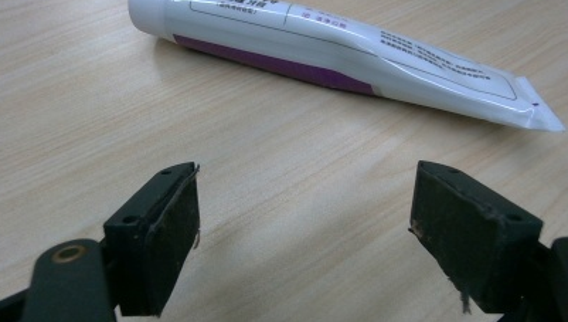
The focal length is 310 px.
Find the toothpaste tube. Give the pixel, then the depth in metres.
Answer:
(322, 51), 0.141 metres

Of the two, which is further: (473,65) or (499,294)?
(473,65)

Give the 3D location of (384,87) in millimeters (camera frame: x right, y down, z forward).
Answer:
(47, -34, 142)

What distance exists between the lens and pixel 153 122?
0.143m

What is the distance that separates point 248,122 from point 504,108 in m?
0.113

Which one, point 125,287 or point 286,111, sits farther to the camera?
point 286,111

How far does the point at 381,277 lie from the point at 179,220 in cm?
8.0

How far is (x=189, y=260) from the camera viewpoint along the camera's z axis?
0.117 meters

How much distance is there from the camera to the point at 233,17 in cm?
14.0

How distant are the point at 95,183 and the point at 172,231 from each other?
0.076 m

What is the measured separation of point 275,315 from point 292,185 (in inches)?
1.99

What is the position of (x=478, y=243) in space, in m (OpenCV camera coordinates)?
(0.044, 0.019, 0.070)

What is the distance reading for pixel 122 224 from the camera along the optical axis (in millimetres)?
61

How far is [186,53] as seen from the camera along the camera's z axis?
163mm

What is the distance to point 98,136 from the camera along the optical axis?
138mm

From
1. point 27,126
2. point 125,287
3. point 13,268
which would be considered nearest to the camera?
point 125,287

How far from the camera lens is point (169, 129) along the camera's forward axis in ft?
0.465

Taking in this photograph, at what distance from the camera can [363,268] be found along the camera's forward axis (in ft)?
0.387
